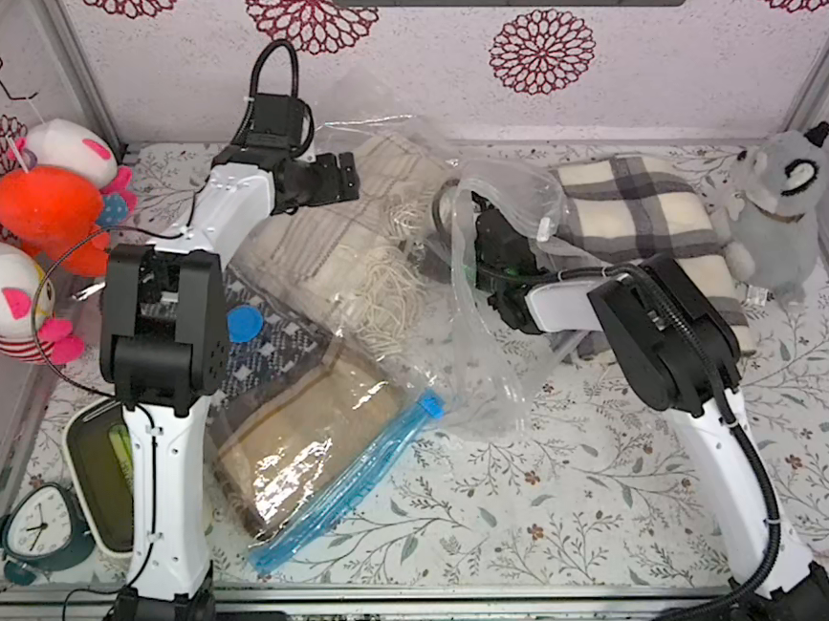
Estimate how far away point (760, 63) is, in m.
1.160
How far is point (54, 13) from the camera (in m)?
1.038
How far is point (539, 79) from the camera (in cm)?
119.7
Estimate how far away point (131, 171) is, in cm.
120.8
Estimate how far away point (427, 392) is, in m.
0.902
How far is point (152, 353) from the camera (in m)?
0.593
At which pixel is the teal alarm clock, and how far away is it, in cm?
(49, 529), 79.6 cm
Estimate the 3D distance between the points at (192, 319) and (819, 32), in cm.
103.5
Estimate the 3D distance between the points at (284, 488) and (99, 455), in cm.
22.1
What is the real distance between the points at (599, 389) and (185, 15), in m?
0.812
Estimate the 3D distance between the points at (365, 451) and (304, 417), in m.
0.086
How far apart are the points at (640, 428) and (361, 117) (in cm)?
66.4
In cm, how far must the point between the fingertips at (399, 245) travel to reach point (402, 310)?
11.3
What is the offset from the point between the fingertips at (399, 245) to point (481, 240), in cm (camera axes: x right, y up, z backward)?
11.0, 1.3, 15.8
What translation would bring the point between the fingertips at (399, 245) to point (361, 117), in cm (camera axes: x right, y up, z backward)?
-6.9, 21.4, -16.0
